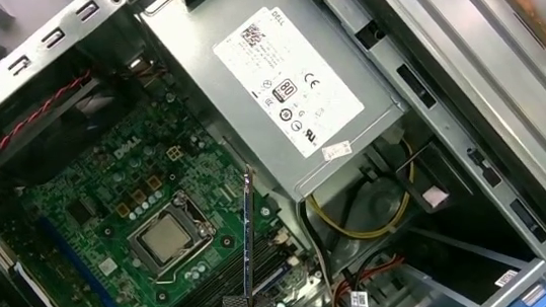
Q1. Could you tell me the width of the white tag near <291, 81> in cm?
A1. 4.2

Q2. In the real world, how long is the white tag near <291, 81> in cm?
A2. 7.7

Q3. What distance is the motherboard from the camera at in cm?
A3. 35.4

